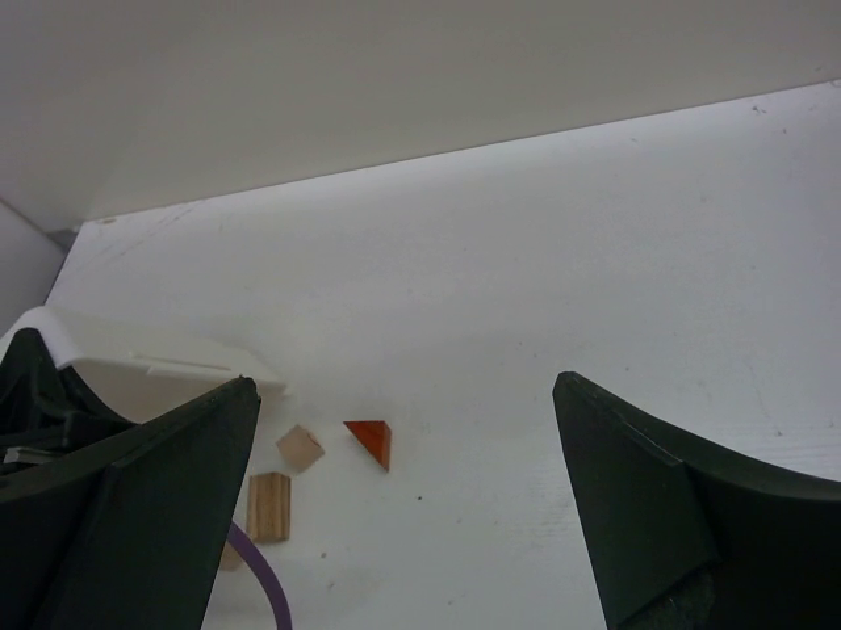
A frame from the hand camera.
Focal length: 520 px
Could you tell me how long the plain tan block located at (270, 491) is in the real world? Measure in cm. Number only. 6.2
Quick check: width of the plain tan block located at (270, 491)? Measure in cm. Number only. 4.0
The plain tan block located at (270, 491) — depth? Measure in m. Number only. 0.483
